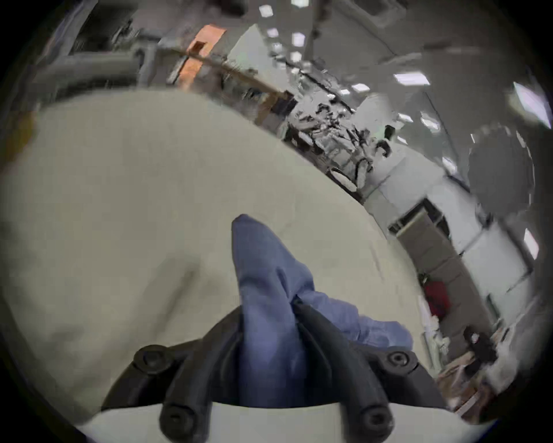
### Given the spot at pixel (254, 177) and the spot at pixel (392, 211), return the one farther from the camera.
The spot at pixel (392, 211).

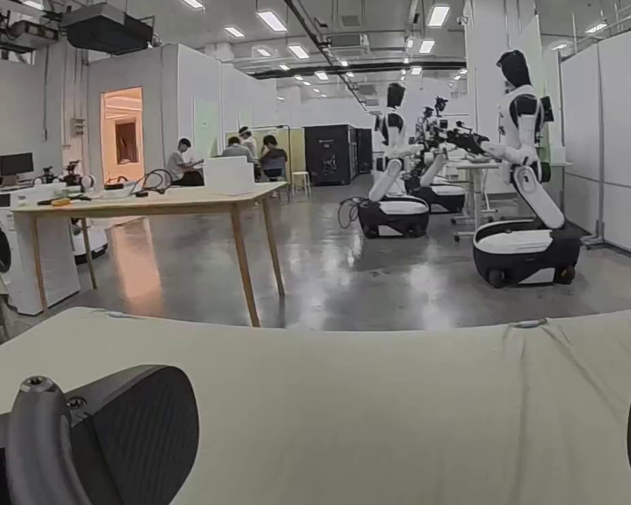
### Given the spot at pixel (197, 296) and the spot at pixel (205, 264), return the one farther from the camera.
The spot at pixel (205, 264).

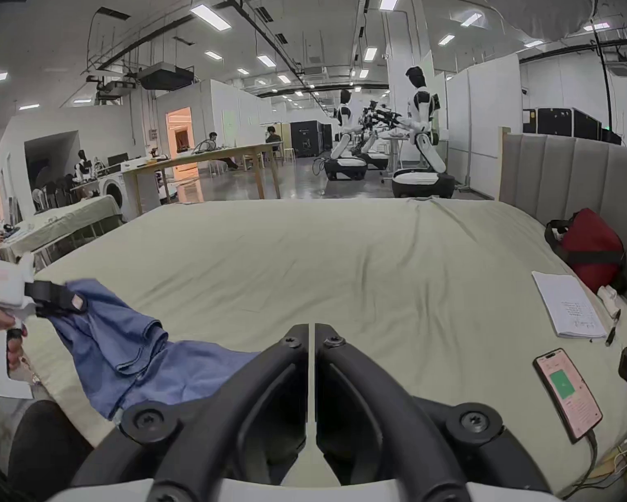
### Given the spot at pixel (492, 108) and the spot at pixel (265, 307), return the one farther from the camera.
The spot at pixel (492, 108).

